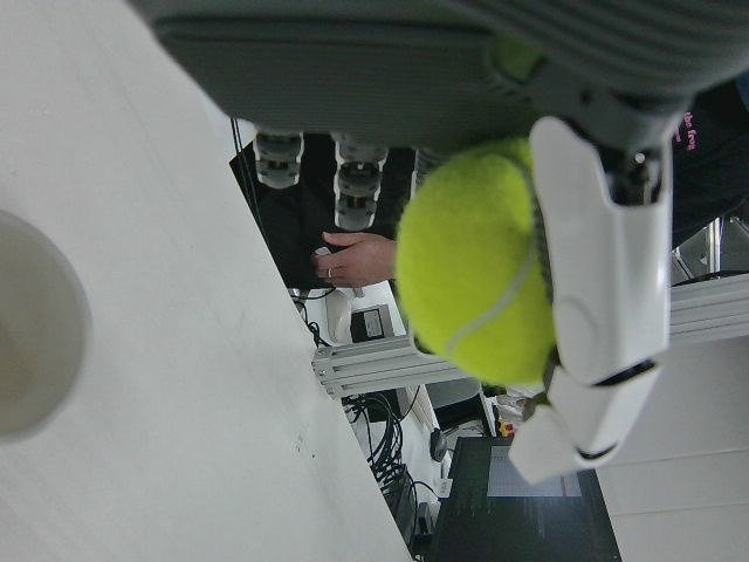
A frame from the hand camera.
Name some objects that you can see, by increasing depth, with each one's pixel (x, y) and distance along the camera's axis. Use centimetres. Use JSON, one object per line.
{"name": "white cup", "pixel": [45, 314], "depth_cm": 25.2}
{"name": "black monitor", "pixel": [489, 514], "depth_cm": 105.1}
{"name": "black computer mouse", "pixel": [438, 445], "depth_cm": 146.5}

